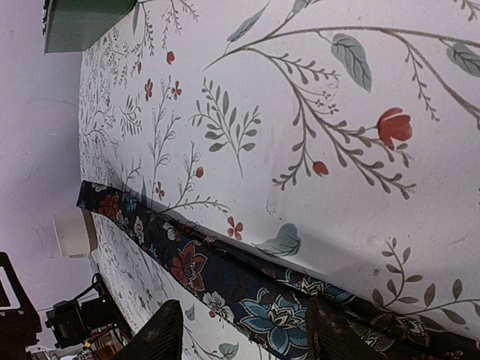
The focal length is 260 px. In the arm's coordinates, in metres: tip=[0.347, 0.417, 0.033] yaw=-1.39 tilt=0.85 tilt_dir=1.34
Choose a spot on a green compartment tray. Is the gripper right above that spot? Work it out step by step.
Green compartment tray: at (77, 22)
Going straight down, the gripper lands at: (269, 294)
Offset right in the picture ≈ -0.216 m
Offset up in the picture ≈ 0.208 m
Picture right, in the arm's axes = (cos(yaw), sin(yaw)) = (cos(-1.39), sin(-1.39)) = (0.180, -0.984)
Picture up, in the arm's axes = (-sin(yaw), cos(yaw)) = (0.984, 0.180)
Move = offset right × picture right + offset up × picture up = -0.216 × (0.180, -0.984) + 0.208 × (0.984, 0.180) = (0.166, 0.250) m
Goal = tip + move = (0.347, 0.417) + (0.166, 0.250) = (0.513, 0.667) m
Distance to move = √(0.166² + 0.250²) = 0.300 m
Lined up (within 0.02 m)? 0.300 ≥ 0.02, so no
